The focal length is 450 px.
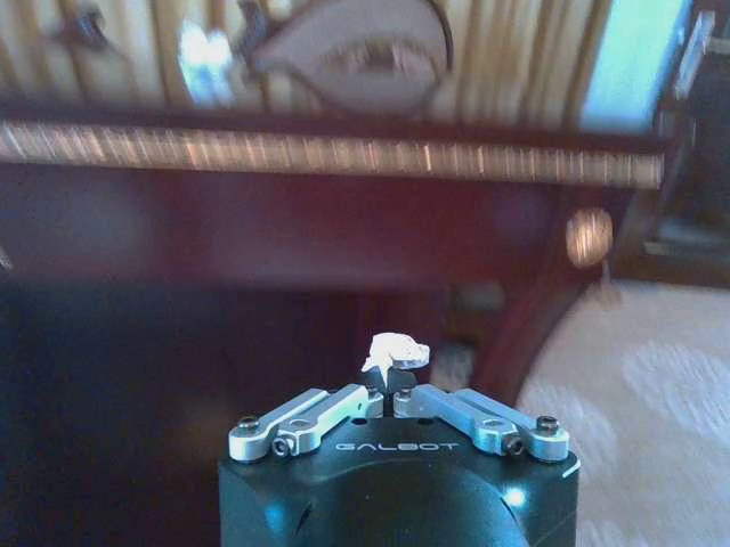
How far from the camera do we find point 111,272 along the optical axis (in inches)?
15.92

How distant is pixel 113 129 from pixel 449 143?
271 mm

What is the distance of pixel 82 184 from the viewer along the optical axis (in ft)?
1.180

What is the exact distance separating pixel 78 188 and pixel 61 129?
4.7 centimetres

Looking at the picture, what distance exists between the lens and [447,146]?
1.257 feet

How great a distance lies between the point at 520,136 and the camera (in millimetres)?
388

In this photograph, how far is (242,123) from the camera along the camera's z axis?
356 millimetres

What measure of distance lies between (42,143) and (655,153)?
20.39 inches

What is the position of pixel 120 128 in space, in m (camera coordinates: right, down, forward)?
(-0.186, -0.115, 0.343)

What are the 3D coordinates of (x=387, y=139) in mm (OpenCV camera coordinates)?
(22, -115, 374)

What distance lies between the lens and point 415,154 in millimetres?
383

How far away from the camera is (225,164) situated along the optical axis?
1.201 feet

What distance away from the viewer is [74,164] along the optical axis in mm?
352

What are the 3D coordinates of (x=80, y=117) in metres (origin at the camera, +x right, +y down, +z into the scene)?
(-0.214, -0.122, 0.338)

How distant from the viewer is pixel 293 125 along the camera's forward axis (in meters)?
0.362
